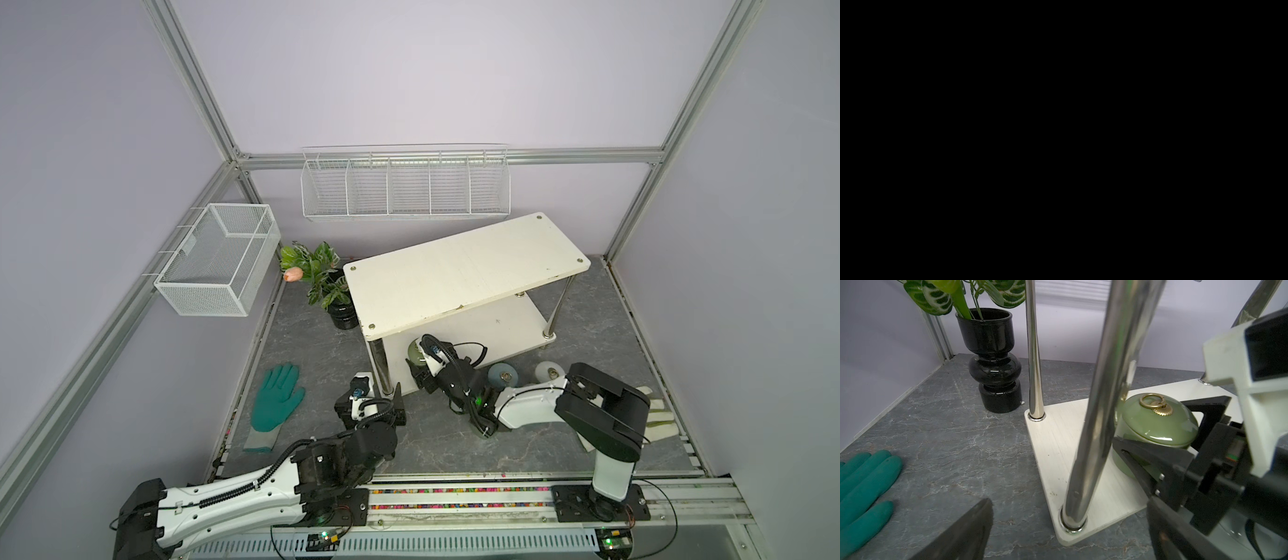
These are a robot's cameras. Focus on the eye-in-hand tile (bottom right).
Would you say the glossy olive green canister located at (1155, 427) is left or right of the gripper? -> right
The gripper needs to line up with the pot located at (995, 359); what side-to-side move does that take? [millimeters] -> left 134 millimeters
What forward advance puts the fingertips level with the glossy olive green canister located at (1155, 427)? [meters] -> about 0.068 meters
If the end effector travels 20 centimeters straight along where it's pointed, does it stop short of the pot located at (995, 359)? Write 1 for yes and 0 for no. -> 1
